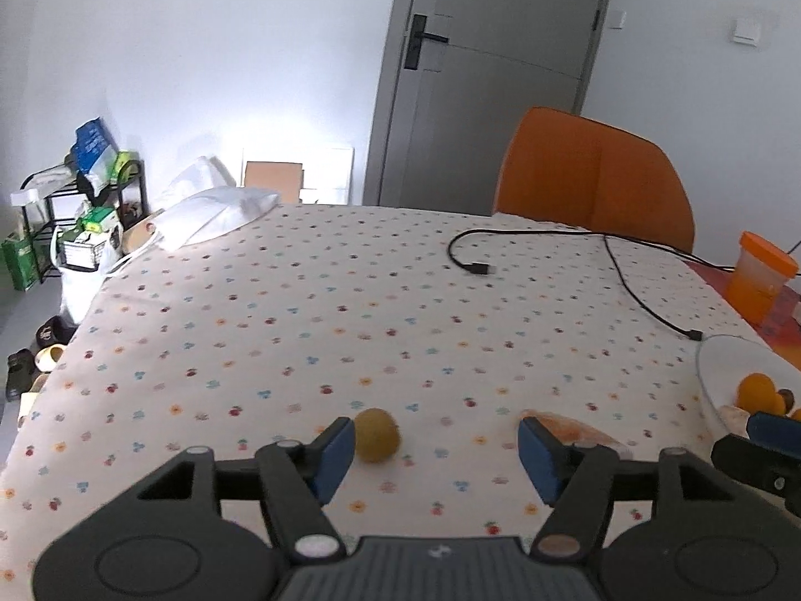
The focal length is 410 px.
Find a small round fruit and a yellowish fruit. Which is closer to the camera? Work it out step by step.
Small round fruit: pixel (755, 391), depth ≈ 26.3 cm
Yellowish fruit: pixel (377, 441), depth ≈ 19.7 cm
Comparison: 19.7 < 26.3
Closer: yellowish fruit
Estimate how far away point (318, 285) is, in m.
0.326
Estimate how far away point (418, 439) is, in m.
0.221
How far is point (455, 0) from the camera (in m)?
1.215
